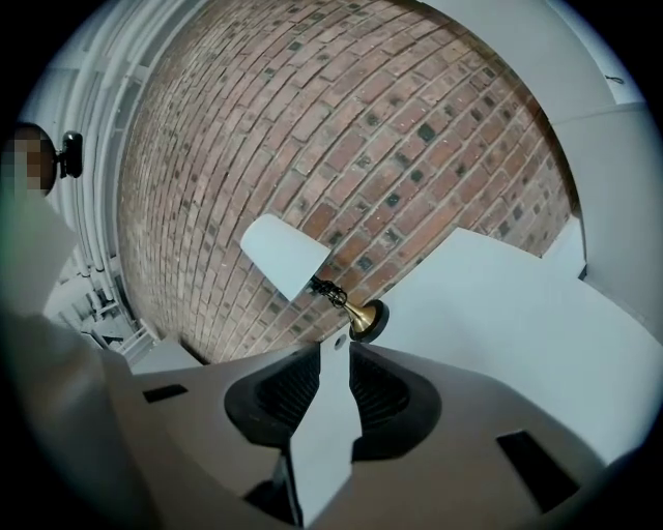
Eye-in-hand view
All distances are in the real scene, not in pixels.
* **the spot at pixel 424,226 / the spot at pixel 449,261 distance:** 11.4 cm
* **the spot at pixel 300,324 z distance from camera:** 56.8 cm
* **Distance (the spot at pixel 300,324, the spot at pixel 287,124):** 64.8 cm
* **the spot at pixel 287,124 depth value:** 32.4 cm
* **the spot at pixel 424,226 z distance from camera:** 37.1 cm
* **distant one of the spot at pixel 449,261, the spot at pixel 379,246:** the spot at pixel 379,246
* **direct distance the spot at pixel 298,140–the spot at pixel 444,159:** 37.7 cm
